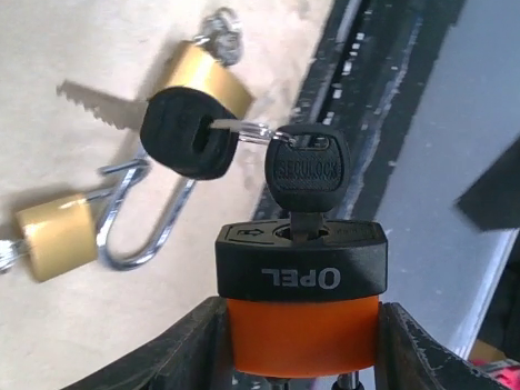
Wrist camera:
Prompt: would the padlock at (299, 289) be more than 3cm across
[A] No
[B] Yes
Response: B

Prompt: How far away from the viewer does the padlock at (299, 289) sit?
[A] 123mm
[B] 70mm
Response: A

